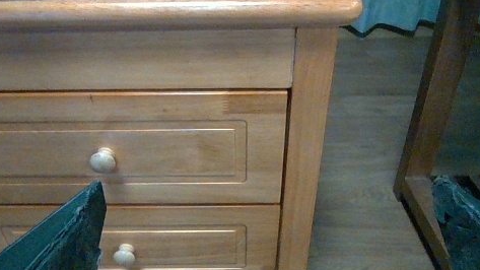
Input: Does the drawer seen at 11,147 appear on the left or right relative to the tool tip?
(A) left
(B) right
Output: (A) left
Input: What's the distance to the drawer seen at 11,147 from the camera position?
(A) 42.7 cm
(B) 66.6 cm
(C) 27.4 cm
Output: (A) 42.7 cm
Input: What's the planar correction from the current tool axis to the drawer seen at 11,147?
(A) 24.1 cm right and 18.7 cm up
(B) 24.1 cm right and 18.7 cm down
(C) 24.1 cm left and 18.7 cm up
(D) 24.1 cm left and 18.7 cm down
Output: (D) 24.1 cm left and 18.7 cm down
